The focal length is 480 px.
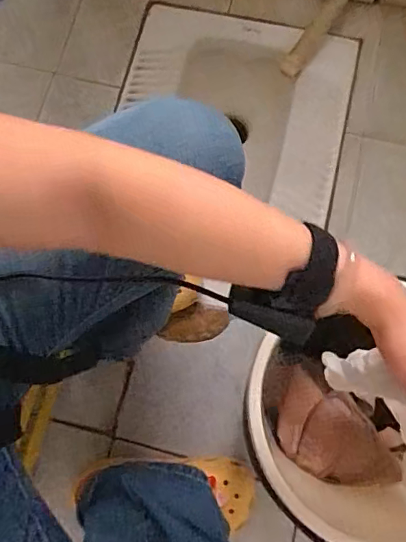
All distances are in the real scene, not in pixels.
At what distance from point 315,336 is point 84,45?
27.29 inches

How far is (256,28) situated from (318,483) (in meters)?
0.789

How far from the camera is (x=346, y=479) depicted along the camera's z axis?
0.717 m

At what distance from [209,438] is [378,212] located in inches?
18.69

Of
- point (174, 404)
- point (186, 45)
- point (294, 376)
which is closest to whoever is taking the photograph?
point (294, 376)

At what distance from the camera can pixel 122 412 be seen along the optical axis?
0.799 meters

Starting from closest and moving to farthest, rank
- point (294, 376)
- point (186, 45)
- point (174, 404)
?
point (294, 376)
point (174, 404)
point (186, 45)

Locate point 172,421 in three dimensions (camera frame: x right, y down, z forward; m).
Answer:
(-0.049, 0.230, 0.801)

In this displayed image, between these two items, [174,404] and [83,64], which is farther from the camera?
[83,64]

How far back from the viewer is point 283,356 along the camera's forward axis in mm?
747

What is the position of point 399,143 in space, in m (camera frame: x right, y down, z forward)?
(0.360, -0.238, 0.870)

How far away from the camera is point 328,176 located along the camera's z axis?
0.851 metres

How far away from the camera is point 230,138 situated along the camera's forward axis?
1.342 ft

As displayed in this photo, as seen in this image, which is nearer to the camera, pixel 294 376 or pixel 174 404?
pixel 294 376

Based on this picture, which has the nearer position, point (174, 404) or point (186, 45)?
point (174, 404)

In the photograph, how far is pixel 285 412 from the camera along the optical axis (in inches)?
28.39

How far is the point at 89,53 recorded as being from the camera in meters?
0.912

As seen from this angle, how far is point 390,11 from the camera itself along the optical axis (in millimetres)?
896

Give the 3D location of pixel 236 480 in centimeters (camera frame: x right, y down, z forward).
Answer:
(4.8, 29.2, 73.7)

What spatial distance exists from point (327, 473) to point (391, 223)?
0.415m

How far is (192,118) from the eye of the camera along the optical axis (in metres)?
0.413

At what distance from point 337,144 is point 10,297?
64.3 cm

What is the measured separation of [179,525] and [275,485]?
139mm
